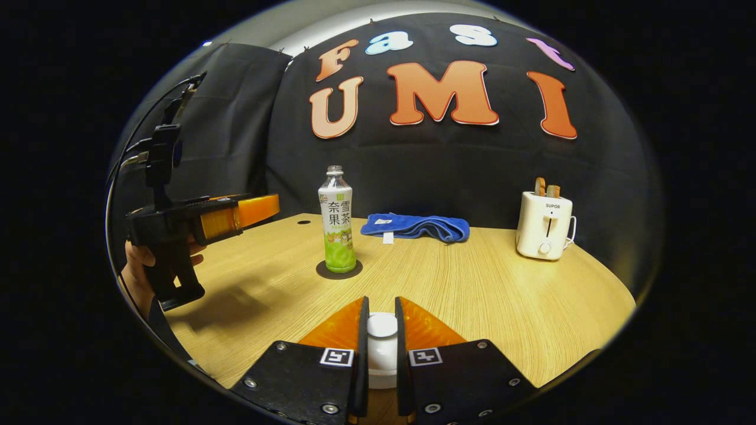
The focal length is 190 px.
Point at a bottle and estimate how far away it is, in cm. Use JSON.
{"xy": [334, 192], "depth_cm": 30.2}
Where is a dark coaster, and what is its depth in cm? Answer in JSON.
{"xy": [321, 269], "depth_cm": 37.6}
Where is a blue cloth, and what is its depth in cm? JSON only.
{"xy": [447, 229], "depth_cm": 50.5}
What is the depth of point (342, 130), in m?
0.718
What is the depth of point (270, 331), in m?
0.180
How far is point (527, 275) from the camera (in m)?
0.276
